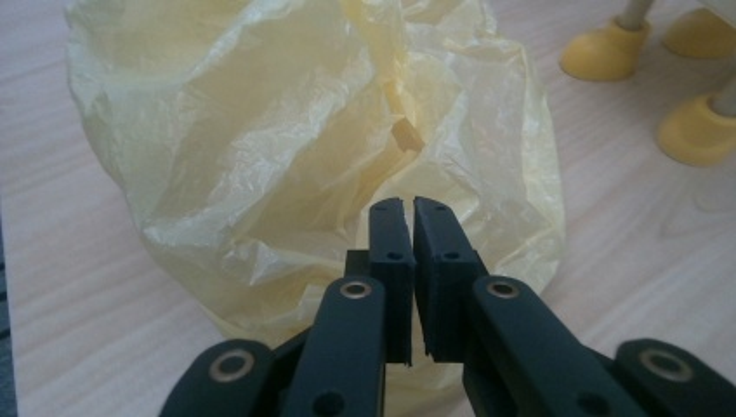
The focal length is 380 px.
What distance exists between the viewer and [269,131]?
0.136 m

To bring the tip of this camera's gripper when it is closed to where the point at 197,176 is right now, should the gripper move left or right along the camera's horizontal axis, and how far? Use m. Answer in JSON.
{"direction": "left", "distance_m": 0.065}

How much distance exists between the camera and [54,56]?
285mm

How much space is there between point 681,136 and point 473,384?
0.214 m

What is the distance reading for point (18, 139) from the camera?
23.9cm

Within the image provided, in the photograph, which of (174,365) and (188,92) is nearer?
(188,92)

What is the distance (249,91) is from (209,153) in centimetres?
2.8

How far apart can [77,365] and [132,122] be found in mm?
121

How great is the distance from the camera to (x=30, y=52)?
0.946 ft

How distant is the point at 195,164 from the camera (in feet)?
0.397

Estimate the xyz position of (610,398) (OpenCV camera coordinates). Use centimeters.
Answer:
(3.0, 2.4, 4.7)

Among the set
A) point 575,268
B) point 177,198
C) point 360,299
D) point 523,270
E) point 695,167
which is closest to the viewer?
point 360,299

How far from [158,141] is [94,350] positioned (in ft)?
0.378

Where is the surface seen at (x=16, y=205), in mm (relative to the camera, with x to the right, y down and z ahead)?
(-199, -2, 211)

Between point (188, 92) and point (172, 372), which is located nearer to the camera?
point (188, 92)

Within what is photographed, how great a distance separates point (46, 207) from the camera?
21.0 cm

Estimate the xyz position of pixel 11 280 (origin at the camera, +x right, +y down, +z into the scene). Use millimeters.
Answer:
(-178, 36, 187)

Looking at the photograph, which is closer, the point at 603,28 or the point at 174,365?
the point at 174,365

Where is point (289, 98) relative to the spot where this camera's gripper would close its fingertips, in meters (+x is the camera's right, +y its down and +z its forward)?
(-0.040, -0.049, 0.030)

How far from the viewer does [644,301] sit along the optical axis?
0.172 metres

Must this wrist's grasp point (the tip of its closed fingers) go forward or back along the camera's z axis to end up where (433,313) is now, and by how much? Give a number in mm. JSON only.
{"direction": "back", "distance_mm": 33}

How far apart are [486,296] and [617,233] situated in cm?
16.0

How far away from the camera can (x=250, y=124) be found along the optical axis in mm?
136

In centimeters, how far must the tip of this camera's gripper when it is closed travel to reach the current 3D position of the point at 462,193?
4.5

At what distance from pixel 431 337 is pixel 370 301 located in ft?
0.072

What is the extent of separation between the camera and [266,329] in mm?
131

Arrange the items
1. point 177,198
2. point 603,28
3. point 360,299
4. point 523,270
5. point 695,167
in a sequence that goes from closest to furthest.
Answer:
1. point 360,299
2. point 177,198
3. point 523,270
4. point 695,167
5. point 603,28
